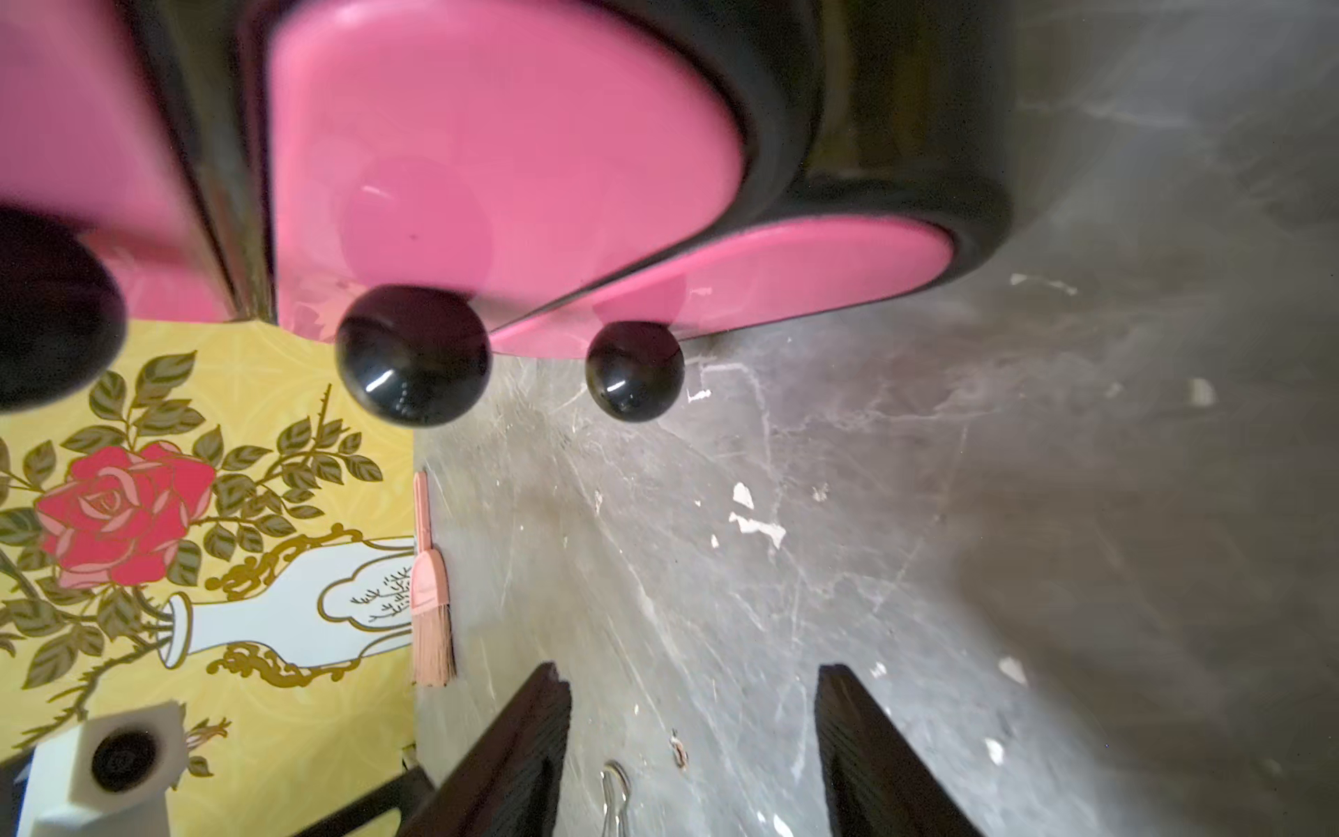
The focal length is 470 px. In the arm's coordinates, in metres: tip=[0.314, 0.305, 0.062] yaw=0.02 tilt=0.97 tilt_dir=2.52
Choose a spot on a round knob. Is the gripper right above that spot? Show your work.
Round knob: at (411, 338)
Where the gripper would land: (841, 622)
Offset right in the picture ≈ -0.032 m
Offset up in the picture ≈ 0.066 m
Picture right, in the arm's axes = (cos(yaw), sin(yaw)) = (cos(0.02), sin(0.02)) = (1.000, 0.020)
Picture up, in the arm's axes = (-sin(yaw), cos(yaw)) = (-0.020, 1.000)
Move = offset right × picture right + offset up × picture up = -0.032 × (1.000, 0.020) + 0.066 × (-0.020, 1.000) = (-0.033, 0.065) m
Goal = tip + move = (0.314, 0.305) + (-0.033, 0.065) = (0.281, 0.370) m
Distance to move = √((-0.033)² + 0.065²) = 0.073 m
Lined up (within 0.02 m)? 0.073 ≥ 0.02, so no
